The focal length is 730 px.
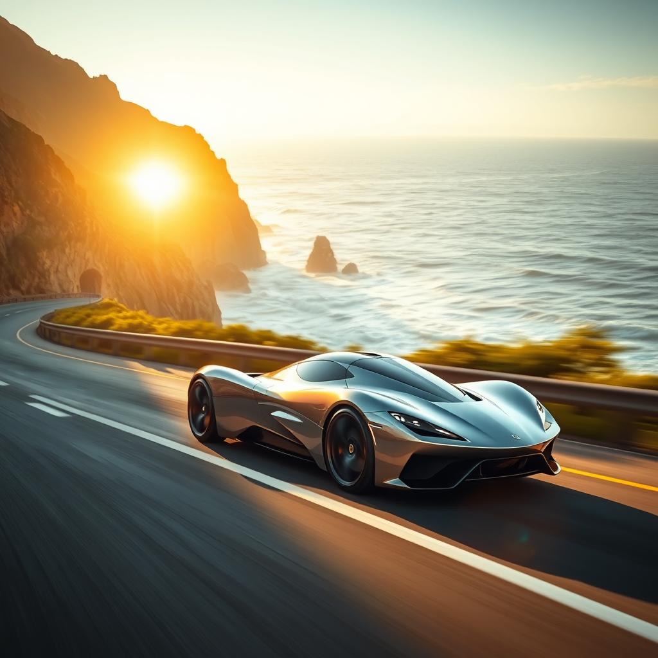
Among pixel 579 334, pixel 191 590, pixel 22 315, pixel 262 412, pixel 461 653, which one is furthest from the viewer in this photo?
pixel 22 315

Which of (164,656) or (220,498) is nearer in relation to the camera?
(164,656)

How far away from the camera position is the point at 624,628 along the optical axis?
3355 mm

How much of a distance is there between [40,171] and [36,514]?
79662 mm

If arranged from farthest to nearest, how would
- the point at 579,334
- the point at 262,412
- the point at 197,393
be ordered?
the point at 579,334 > the point at 197,393 > the point at 262,412

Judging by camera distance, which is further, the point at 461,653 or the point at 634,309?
the point at 634,309

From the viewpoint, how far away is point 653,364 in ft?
120

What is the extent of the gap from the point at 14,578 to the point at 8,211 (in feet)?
241

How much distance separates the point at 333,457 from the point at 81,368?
39.5 feet

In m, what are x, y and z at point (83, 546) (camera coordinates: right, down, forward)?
(-1.58, 1.40, 4.70)

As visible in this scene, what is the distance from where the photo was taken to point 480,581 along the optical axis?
3.96 meters

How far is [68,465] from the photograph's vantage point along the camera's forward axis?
22.5ft

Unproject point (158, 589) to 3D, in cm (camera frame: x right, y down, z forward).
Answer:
(-93, 142, 396)

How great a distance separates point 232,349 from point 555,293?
51676 millimetres

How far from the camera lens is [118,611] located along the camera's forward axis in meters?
3.70

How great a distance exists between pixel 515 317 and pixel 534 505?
53.0 metres

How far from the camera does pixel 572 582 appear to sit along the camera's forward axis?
12.9ft

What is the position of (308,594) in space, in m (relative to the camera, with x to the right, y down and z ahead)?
(-0.11, 1.40, 3.85)

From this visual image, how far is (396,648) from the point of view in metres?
3.22

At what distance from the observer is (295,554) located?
4.48m

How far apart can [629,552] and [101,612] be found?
121 inches

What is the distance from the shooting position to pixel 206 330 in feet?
62.6

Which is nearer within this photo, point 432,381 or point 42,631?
point 42,631
